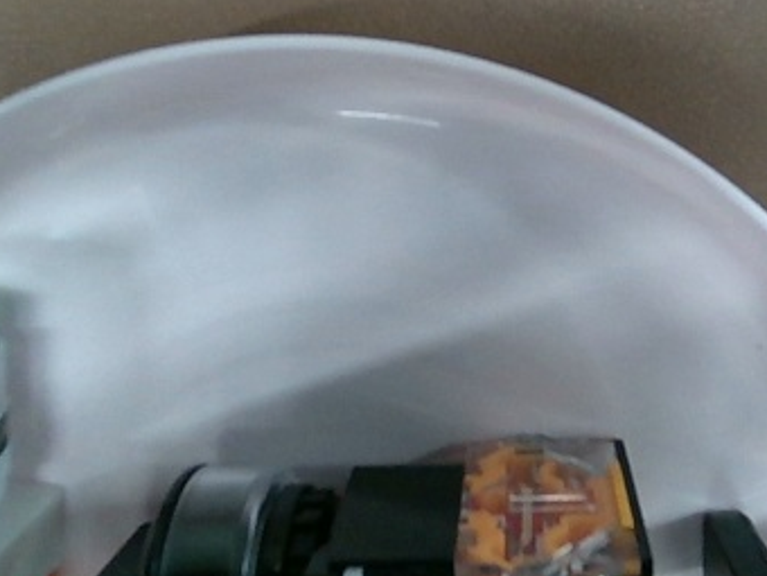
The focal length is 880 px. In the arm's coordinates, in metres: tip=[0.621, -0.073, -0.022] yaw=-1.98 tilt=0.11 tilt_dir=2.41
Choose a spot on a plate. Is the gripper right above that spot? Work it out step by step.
Plate: pixel (280, 251)
Spot straight below the gripper: (446, 534)
Offset right in the picture ~ -0.022 m
Offset up in the picture ~ 0.060 m
Picture right, in the arm's axes = (cos(yaw), sin(yaw)) = (cos(-1.98), sin(-1.98)) = (-0.398, -0.917)
Picture up, in the arm's axes = (-sin(yaw), cos(yaw)) = (0.917, -0.398)
Move = offset right * picture right + offset up * picture up = -0.022 * (-0.398, -0.917) + 0.060 * (0.917, -0.398) = (0.064, -0.004) m
New position = tip + move = (0.621, -0.073) + (0.064, -0.004) = (0.685, -0.077) m
Distance to move = sqrt(0.064**2 + (-0.004)**2) = 0.064 m
Lined up (within 0.02 m)? 0.064 >= 0.02, so no
